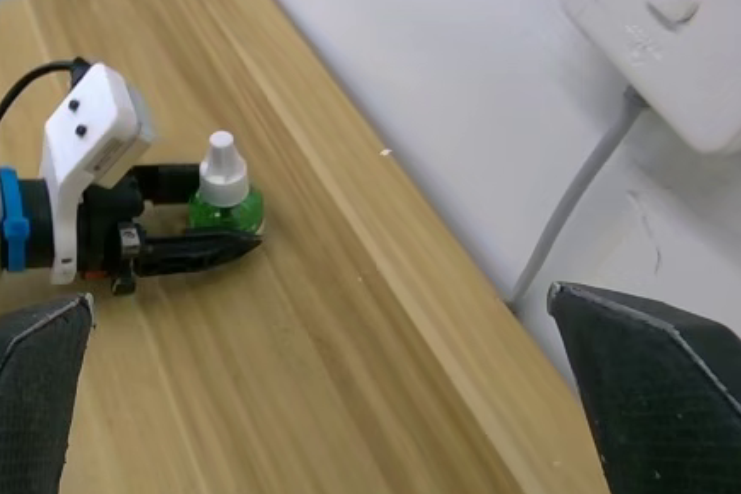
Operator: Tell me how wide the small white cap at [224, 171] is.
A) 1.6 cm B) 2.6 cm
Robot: B
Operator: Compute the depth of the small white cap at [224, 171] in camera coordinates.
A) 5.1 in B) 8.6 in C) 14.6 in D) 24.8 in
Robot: C
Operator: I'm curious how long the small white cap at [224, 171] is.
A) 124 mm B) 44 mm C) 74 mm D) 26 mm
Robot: B
